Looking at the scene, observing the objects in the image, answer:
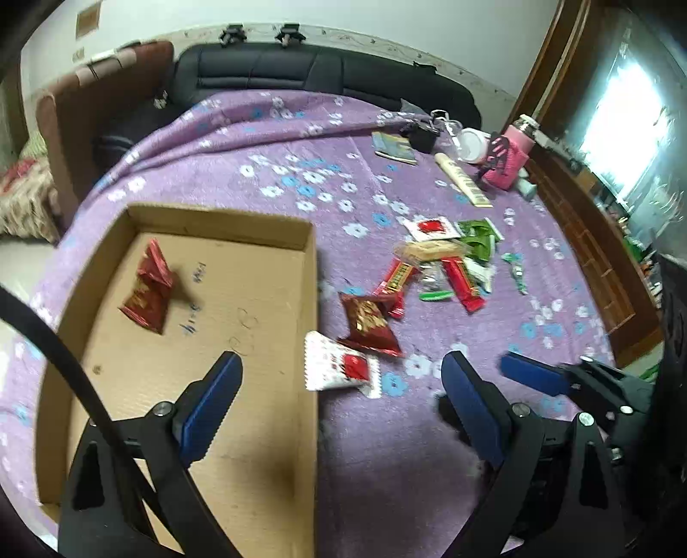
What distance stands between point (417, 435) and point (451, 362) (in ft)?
0.382

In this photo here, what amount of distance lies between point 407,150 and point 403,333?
0.383m

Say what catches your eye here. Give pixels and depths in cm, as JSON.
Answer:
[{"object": "sofa", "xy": [318, 77], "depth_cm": 104.5}, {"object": "bottle", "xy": [513, 159], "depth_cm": 42.0}, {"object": "box", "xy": [311, 275], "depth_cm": 20.1}]

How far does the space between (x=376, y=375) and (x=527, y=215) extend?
1.586 ft

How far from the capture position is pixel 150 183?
0.852 feet

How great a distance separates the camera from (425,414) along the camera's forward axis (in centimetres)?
19.0

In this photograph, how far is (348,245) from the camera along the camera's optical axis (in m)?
0.278

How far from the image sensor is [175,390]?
15.0 centimetres

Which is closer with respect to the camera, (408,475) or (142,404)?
(142,404)

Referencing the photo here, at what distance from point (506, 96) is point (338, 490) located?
2105mm

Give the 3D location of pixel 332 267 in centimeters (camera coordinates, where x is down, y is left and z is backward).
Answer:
(-1.5, 0.8, -25.6)

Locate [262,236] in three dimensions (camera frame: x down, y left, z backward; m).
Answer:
(-0.044, 0.074, -0.239)

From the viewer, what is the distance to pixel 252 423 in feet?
0.508

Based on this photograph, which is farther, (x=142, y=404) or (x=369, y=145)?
(x=369, y=145)

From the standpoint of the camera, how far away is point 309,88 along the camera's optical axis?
1.077 metres

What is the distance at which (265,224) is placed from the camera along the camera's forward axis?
0.752ft

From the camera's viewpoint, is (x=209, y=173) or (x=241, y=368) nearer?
(x=241, y=368)

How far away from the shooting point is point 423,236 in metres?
0.303
